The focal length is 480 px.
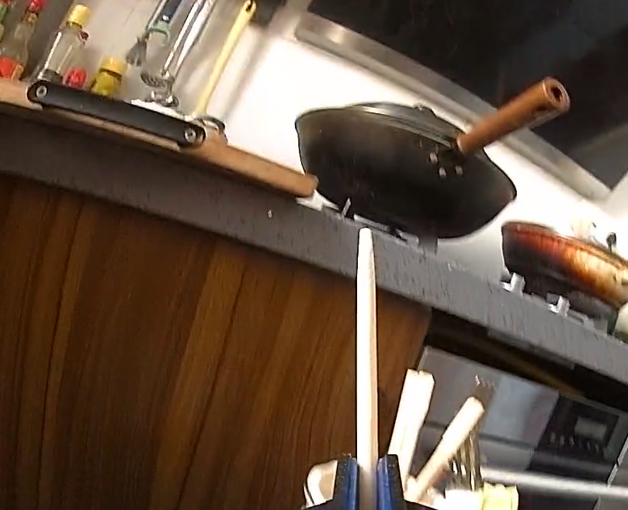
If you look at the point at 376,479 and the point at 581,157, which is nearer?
the point at 376,479

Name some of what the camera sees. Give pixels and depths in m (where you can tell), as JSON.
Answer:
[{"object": "single wooden chopstick", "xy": [366, 352]}, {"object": "black wok", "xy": [404, 170], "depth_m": 0.616}, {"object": "dark worktop", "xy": [137, 174], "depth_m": 0.360}, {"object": "brown pan", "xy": [571, 259], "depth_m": 0.771}]

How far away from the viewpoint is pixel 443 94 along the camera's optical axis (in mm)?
1004

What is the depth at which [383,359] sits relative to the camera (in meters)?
0.448

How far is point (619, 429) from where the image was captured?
547mm

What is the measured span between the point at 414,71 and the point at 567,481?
846mm

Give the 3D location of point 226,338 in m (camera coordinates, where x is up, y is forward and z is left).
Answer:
(-0.071, 0.412, 0.078)

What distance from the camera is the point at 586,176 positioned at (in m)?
1.101

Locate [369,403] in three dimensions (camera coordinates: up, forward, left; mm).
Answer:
(-44, 137, -17)

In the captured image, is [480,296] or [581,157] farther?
[581,157]

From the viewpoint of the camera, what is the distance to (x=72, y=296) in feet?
1.237

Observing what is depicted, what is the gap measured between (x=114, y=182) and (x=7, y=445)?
26.7 centimetres

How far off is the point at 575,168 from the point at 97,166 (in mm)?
1124

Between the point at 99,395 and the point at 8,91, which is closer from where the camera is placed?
the point at 8,91

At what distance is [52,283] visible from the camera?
14.67 inches

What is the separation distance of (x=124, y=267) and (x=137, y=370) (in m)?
0.091

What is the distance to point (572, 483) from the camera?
0.478 metres

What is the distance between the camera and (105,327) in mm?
386
